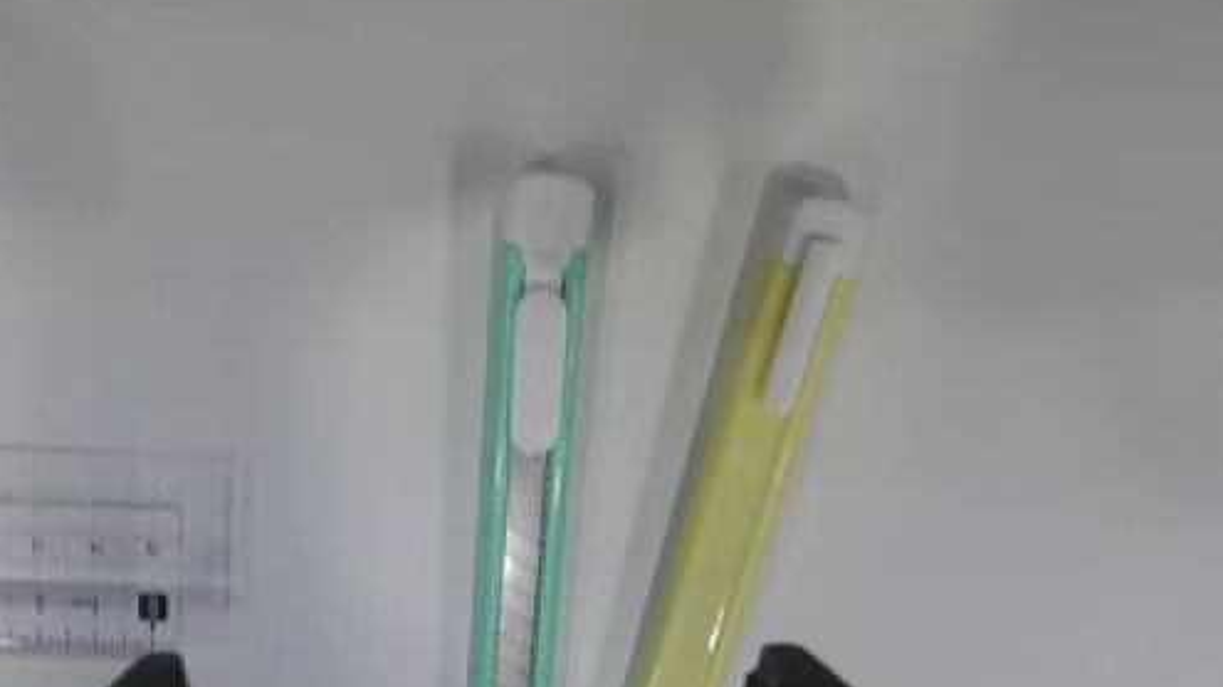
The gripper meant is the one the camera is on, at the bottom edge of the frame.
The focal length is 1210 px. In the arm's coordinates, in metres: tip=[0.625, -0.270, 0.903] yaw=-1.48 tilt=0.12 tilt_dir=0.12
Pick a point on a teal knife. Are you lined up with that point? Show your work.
Teal knife: pixel (522, 515)
Where the gripper would land: (451, 397)
Error right in the picture ~ 0.013 m
Error up in the picture ~ -0.022 m
Picture right, in the arm's axes = (cos(yaw), sin(yaw)) = (cos(-1.48), sin(-1.48)) = (0.091, -0.996)
Picture up, in the arm's axes = (-sin(yaw), cos(yaw)) = (0.996, 0.091)
Move = error right * picture right + error up * picture up = 0.013 * (0.091, -0.996) + (-0.022) * (0.996, 0.091) = (-0.021, -0.015) m
Target = tip + move = (0.625, -0.270) + (-0.021, -0.015) = (0.604, -0.285) m
Distance to move = sqrt((-0.021)**2 + (-0.015)**2) = 0.026 m
Lined up (within 0.02 m)? 0.026 >= 0.02, so no
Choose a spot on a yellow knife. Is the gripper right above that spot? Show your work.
Yellow knife: pixel (727, 515)
Where the gripper would land: (451, 397)
Error right in the picture ~ 0.050 m
Error up in the picture ~ -0.021 m
Picture right, in the arm's axes = (cos(yaw), sin(yaw)) = (cos(-1.48), sin(-1.48)) = (0.091, -0.996)
Picture up, in the arm's axes = (-sin(yaw), cos(yaw)) = (0.996, 0.091)
Move = error right * picture right + error up * picture up = 0.050 * (0.091, -0.996) + (-0.021) * (0.996, 0.091) = (-0.016, -0.052) m
Target = tip + move = (0.625, -0.270) + (-0.016, -0.052) = (0.609, -0.322) m
Distance to move = sqrt((-0.016)**2 + (-0.052)**2) = 0.054 m
Lined up (within 0.02 m)? 0.054 >= 0.02, so no
